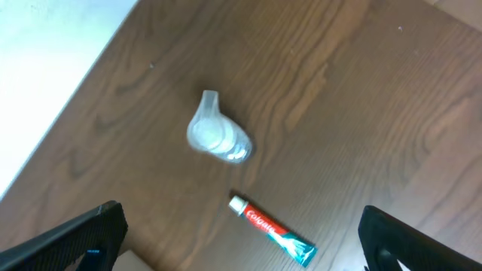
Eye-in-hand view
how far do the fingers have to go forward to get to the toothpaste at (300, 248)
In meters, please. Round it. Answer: 0.18 meters.
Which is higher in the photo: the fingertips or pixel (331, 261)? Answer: The fingertips.
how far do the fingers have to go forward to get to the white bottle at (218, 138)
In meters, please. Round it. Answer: 0.14 meters.
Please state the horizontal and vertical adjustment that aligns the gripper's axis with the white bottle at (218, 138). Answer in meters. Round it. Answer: Left: 0.02 meters; down: 0.03 meters.
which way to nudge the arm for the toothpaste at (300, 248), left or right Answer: Right.
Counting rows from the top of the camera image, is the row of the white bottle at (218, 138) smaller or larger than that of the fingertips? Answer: Smaller.
